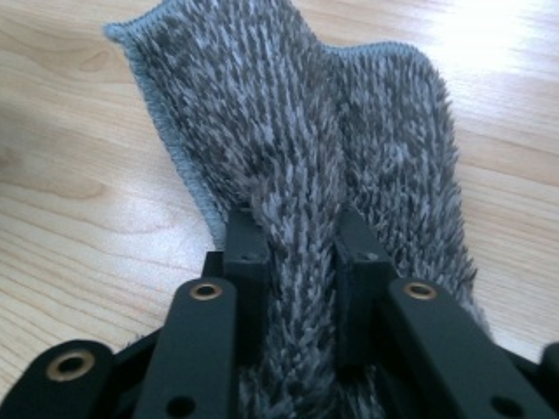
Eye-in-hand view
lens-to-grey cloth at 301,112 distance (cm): 8.4
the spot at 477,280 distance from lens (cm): 11.9
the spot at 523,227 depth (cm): 12.5
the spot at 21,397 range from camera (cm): 4.7
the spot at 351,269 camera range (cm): 7.2
